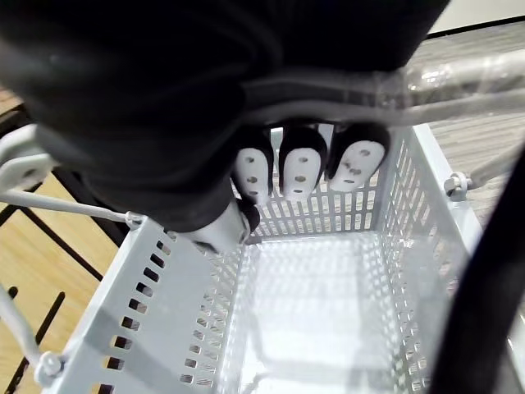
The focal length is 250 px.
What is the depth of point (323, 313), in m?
0.318
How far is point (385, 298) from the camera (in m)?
0.304
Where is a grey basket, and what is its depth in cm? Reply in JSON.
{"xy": [332, 305], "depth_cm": 32.0}
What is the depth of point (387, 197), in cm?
28.5
